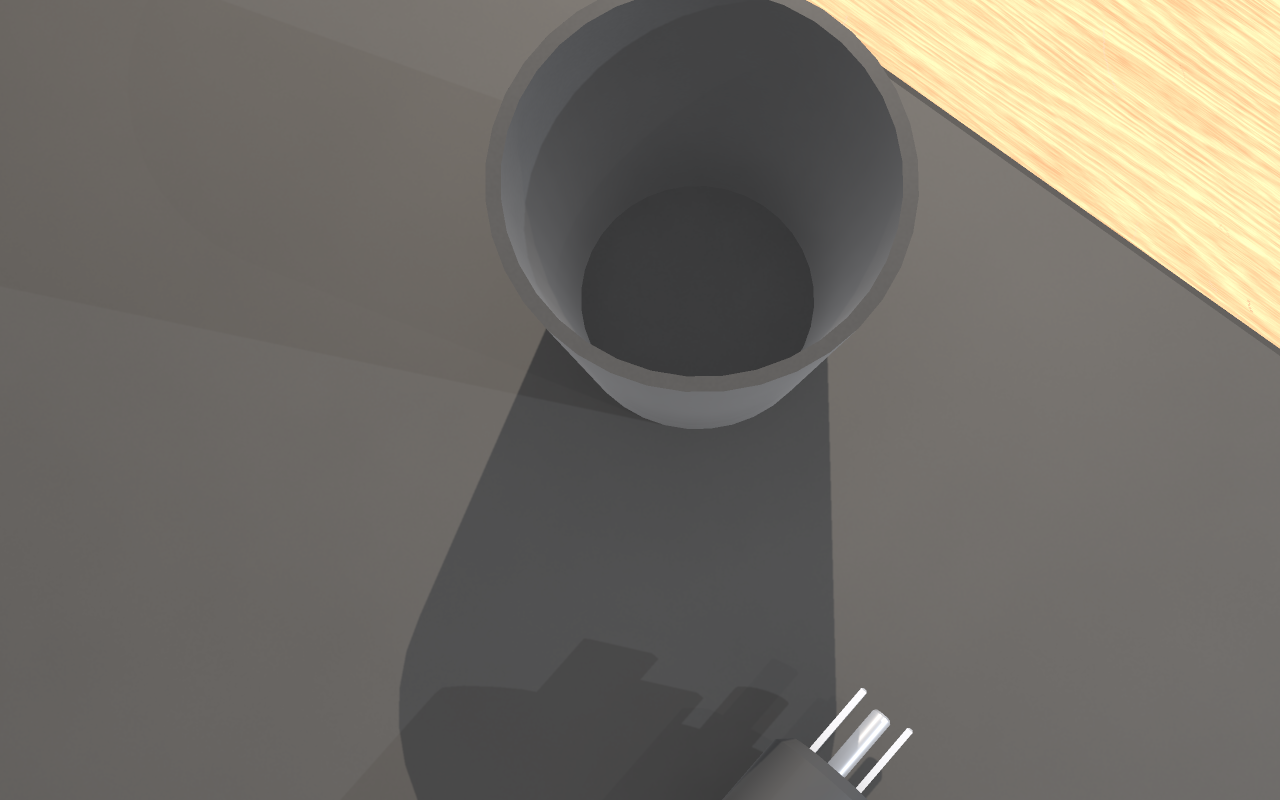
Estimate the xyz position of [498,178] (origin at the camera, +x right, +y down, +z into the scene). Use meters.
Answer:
(-0.027, -0.043, 0.552)

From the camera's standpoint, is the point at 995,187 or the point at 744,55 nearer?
the point at 744,55

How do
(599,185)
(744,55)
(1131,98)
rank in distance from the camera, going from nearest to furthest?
(744,55)
(599,185)
(1131,98)

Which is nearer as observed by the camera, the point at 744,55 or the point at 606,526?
the point at 744,55

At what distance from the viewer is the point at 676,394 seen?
0.552 metres

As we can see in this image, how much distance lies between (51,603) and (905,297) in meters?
0.203

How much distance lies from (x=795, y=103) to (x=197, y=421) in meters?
0.156

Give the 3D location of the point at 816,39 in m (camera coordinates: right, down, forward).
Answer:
(0.035, -0.071, 0.563)

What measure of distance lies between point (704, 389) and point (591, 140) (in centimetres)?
8.4

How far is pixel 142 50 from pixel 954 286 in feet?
0.637

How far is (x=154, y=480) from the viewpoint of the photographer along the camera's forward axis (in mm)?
642

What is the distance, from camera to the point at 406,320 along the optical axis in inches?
25.54

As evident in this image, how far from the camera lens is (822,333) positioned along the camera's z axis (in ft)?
1.989

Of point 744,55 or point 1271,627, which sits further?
point 1271,627

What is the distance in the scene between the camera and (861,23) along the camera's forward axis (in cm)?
141.8

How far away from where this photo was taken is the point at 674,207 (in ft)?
2.130

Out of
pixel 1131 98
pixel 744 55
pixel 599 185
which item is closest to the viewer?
pixel 744 55

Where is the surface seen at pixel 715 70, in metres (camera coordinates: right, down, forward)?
(0.016, -0.068, 0.593)

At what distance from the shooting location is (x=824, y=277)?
0.632 m

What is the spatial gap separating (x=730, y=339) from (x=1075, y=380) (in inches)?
3.07

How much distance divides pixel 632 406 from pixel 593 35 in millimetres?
93

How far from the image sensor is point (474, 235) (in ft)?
2.141

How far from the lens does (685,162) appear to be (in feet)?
2.092
